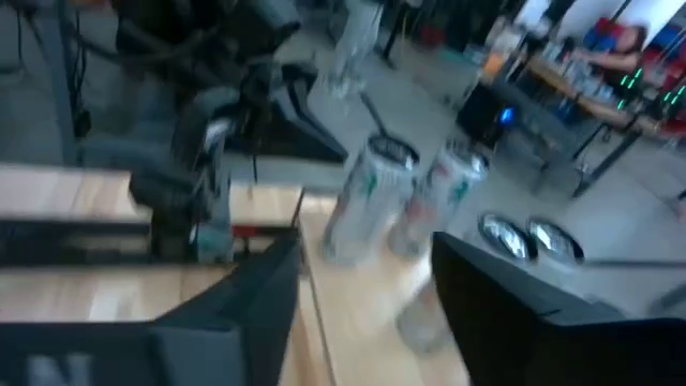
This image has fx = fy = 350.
1. How far back from the lens is the surface at (465,73)?
It's roughly 5.05 m from the lens.
2. I'm trying to tell which is farther from the camera, the surface at (419,45) or the surface at (570,45).
the surface at (419,45)
3. What is the Euclidean distance between the surface at (487,188) and the surface at (419,45)?
It comes to 3.03 m.
4. How far is the surface at (570,45) located from the surface at (538,164)?
Around 1.11 m.
5. Estimate the camera's range to the surface at (487,188).
I'd say 2.80 m.
